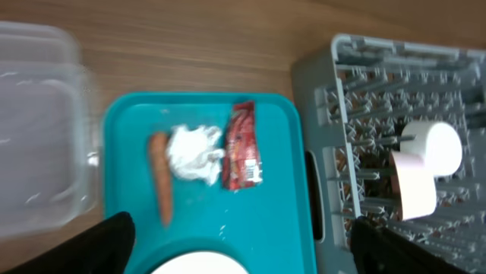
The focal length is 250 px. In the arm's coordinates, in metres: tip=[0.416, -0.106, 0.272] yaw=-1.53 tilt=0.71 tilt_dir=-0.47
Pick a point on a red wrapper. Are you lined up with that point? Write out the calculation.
Red wrapper: at (241, 164)
Where the gripper would land if lowered vertically: (168, 189)
Offset right in the image ≈ 0.105 m
Offset up in the image ≈ 0.037 m
Image right, in the arm's axes = (cos(yaw), sin(yaw)) = (cos(-1.53), sin(-1.53)) = (0.041, -0.999)
Image up, in the arm's axes = (-sin(yaw), cos(yaw)) = (0.999, 0.041)
Move = offset right × image right + offset up × image up = 0.105 × (0.041, -0.999) + 0.037 × (0.999, 0.041) = (0.041, -0.103) m
Goal = tip + move = (0.416, -0.106) + (0.041, -0.103) = (0.457, -0.209) m
Distance to move = √(0.041² + (-0.103)²) = 0.111 m
Lined up (within 0.02 m)? 0.111 ≥ 0.02, so no
